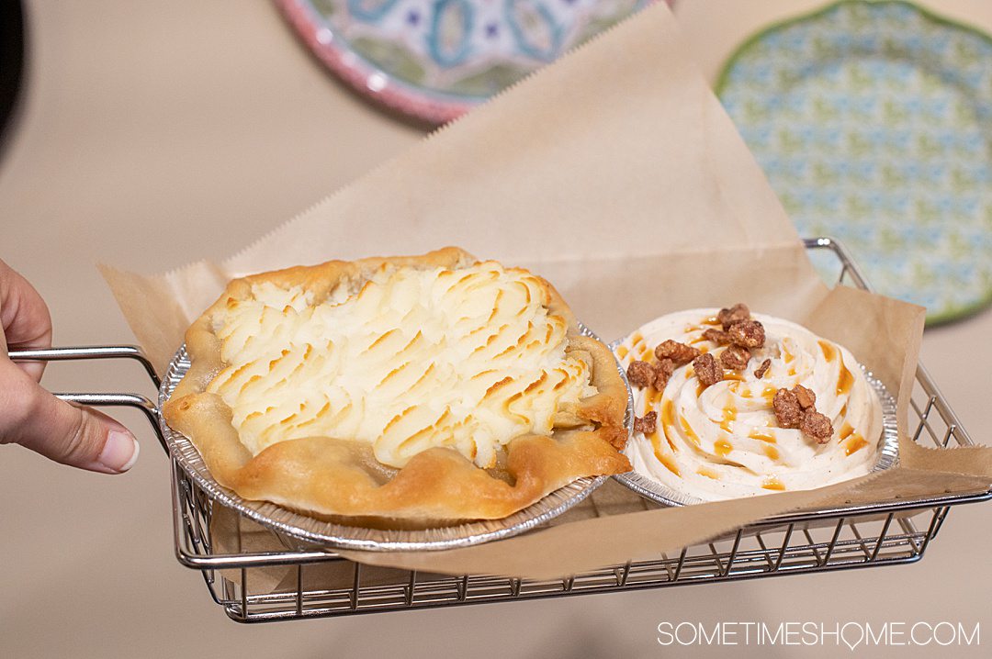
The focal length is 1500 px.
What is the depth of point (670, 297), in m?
0.619
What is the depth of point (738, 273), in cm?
61.6
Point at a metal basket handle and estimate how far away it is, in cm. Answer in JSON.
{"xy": [102, 397], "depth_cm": 45.3}
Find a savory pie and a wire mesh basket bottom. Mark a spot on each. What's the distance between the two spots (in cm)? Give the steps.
Savory pie: pixel (397, 390), depth ≈ 47.6 cm
Wire mesh basket bottom: pixel (715, 560), depth ≈ 47.8 cm
Difference in the image plane ≈ 11.5 cm
Depth difference = 47.8 - 47.6 = 0.2 cm
Distance = sqrt(difference in the image plane^2 + depth difference^2) = sqrt(11.5^2 + 0.2^2) = 11.5 cm
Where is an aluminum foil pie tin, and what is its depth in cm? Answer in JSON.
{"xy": [357, 534], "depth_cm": 43.2}
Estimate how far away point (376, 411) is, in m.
0.473
